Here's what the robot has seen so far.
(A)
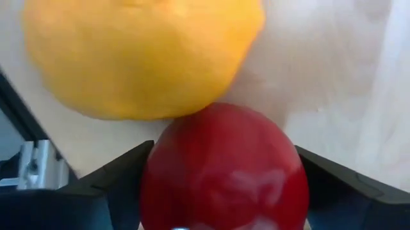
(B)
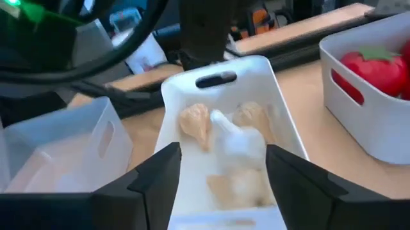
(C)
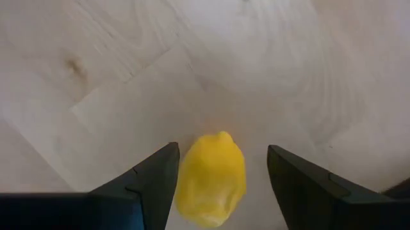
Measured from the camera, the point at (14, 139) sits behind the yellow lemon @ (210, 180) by 4.3 cm.
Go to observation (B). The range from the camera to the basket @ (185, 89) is 29.1 cm.
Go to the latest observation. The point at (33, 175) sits 17.1 cm from the camera.
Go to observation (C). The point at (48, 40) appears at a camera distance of 14.6 cm.
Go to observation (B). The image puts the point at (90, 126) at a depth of 32.9 cm.
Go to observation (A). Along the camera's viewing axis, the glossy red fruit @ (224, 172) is 6.4 cm out.
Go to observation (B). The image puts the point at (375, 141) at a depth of 18.9 cm.
